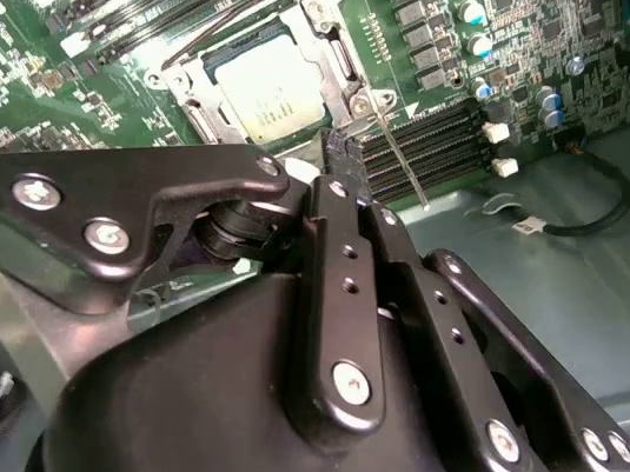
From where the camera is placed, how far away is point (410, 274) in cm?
10.4

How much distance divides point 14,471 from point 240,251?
223 mm

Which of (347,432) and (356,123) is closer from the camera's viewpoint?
(347,432)

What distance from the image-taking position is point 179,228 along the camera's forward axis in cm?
9.8

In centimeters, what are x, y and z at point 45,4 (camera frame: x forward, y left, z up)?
(17.4, 10.4, 9.0)

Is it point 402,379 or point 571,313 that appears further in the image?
point 571,313

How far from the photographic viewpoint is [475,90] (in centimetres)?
21.2

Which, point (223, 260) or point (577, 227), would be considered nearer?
point (223, 260)

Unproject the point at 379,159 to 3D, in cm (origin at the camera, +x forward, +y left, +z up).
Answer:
(23.8, -3.3, 3.9)

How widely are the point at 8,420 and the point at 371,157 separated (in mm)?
257

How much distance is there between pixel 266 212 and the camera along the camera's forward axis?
0.370ft

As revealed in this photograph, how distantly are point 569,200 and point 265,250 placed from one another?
6.31 inches

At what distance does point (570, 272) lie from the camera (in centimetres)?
18.8

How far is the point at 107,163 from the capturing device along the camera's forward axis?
0.09 meters

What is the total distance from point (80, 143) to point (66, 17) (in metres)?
0.07

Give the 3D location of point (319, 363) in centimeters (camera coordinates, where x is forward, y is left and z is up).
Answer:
(6.8, -0.1, -1.8)

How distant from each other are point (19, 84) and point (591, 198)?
0.27 meters

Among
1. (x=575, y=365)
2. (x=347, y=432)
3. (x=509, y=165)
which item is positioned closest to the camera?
(x=347, y=432)

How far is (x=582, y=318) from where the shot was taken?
0.560 ft

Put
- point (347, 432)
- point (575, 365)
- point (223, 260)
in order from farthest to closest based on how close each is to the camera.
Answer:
point (575, 365)
point (223, 260)
point (347, 432)

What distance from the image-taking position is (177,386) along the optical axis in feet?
0.20

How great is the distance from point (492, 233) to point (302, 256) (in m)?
0.15

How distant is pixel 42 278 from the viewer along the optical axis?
6.7 centimetres
